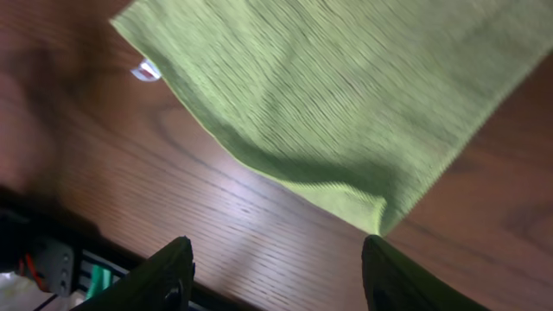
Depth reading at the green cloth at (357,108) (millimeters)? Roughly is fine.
232 millimeters.
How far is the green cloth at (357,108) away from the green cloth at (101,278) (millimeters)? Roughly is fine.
322 millimeters.
